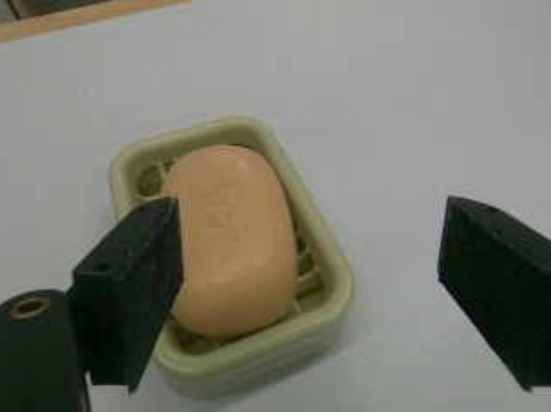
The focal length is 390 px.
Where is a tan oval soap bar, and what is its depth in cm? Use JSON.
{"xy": [235, 299], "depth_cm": 14.2}
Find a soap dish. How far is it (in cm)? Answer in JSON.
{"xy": [205, 364], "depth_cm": 13.4}
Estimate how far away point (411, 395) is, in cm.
15.8
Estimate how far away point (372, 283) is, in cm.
18.7
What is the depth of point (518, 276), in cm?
7.4
